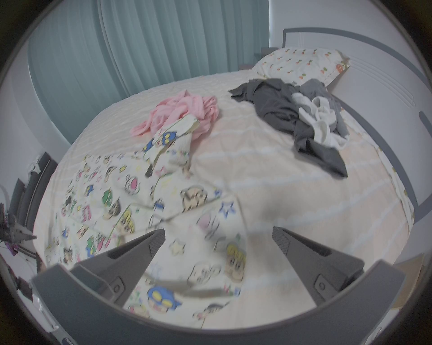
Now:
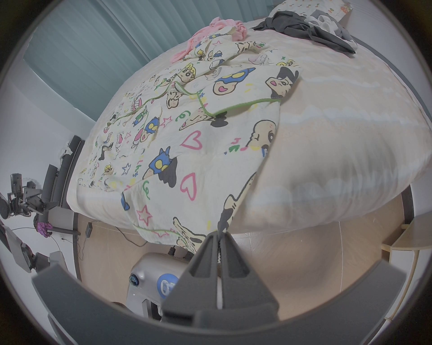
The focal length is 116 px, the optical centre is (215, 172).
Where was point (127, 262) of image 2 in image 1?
out of view
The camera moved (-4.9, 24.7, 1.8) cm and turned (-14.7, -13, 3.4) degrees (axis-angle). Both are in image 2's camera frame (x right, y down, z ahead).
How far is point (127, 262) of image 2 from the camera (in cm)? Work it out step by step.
Match in image 1: out of view, so can't triangulate
Depth by eye: about 56.9 cm
